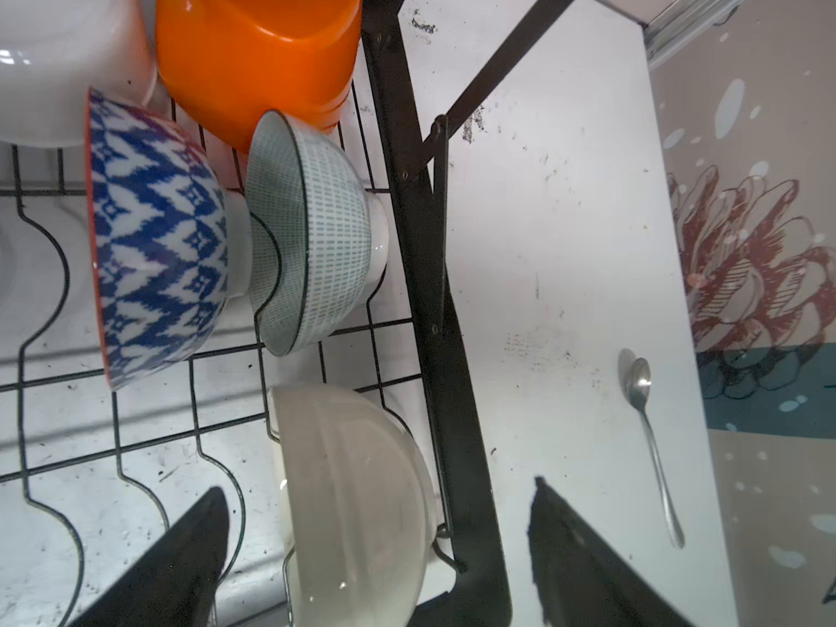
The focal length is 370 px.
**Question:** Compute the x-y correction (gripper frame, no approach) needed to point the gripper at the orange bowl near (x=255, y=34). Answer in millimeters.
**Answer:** Left by 57 mm, up by 111 mm.

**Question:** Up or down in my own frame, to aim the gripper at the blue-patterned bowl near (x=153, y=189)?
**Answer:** Up.

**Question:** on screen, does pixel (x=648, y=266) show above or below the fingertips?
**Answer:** Above.

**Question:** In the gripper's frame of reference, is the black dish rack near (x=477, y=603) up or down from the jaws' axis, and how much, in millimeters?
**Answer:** Down by 161 mm.

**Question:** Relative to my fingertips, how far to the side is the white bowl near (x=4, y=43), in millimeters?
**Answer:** Left by 151 mm.

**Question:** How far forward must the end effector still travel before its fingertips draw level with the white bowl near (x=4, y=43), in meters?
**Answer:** 0.116 m.

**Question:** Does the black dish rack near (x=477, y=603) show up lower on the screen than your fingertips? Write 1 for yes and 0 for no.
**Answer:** 1.

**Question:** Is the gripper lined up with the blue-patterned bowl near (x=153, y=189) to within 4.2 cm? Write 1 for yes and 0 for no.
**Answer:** 0

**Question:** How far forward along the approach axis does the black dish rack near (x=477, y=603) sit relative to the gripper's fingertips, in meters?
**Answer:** 0.054 m.

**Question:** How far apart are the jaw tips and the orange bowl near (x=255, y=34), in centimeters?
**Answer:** 19.0 cm.

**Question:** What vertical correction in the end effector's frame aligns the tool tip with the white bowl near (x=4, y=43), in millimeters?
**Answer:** Up by 105 mm.

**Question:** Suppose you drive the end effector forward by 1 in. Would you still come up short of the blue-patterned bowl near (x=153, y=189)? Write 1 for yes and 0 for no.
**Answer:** 1

